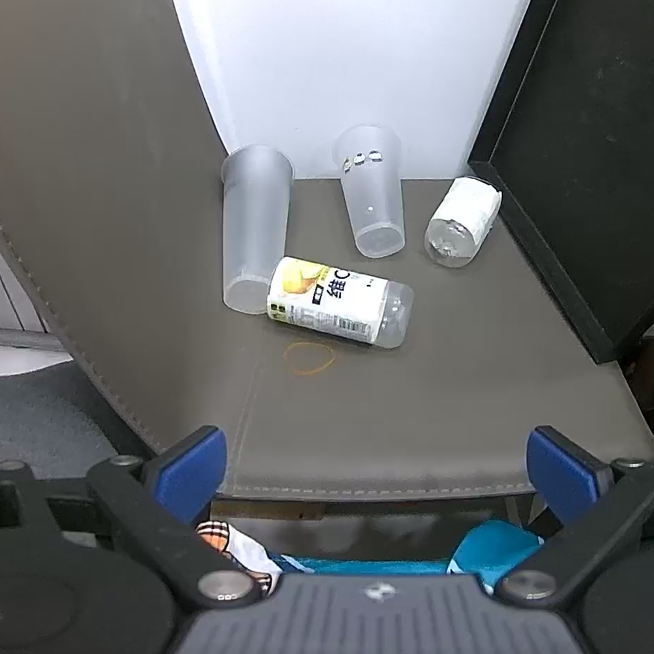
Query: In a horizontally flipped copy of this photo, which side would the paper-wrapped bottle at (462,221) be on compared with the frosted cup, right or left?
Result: left
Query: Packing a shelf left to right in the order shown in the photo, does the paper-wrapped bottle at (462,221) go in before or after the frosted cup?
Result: after
